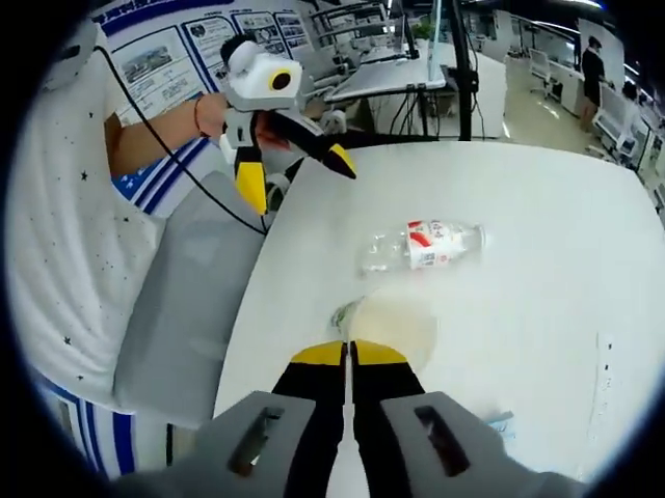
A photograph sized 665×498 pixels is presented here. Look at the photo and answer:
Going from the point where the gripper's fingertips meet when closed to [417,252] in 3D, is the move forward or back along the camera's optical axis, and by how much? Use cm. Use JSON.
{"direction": "forward", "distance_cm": 11.9}

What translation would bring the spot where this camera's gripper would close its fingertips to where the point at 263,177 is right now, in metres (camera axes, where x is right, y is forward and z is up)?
(-0.080, 0.045, 0.109)

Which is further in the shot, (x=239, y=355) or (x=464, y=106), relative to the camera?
(x=464, y=106)

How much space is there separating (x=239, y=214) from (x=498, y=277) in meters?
0.43

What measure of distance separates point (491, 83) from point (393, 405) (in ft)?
6.68

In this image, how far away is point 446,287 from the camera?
0.26m

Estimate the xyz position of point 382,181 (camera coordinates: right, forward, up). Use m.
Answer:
(0.074, 0.405, 0.116)

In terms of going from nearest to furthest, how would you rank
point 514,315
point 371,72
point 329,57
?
point 514,315 < point 371,72 < point 329,57

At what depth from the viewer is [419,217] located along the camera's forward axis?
33.2cm

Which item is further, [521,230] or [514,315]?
[521,230]

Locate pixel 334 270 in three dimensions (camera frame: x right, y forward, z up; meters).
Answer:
(-0.014, 0.320, -0.042)

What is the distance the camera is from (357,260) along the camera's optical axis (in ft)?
1.04

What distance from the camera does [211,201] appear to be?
0.33m

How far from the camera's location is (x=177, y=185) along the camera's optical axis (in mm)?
1100

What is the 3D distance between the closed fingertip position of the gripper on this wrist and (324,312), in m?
0.17

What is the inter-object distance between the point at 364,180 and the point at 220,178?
274 millimetres

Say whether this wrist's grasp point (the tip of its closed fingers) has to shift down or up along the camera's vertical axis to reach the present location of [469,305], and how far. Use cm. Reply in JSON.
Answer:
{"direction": "down", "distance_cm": 2.4}

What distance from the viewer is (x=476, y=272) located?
25.4cm

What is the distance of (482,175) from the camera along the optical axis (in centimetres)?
34.6

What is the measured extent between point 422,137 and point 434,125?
403mm

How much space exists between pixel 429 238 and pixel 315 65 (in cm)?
369.4

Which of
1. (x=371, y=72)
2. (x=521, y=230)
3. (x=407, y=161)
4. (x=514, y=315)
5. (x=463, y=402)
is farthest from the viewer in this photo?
(x=371, y=72)

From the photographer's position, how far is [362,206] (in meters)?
0.38

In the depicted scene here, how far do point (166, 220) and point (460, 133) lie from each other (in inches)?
29.05

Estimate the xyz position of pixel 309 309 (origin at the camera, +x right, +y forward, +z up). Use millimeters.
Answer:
(-48, 292, -95)

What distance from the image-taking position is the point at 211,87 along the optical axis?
118.5cm

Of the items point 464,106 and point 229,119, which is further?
point 464,106
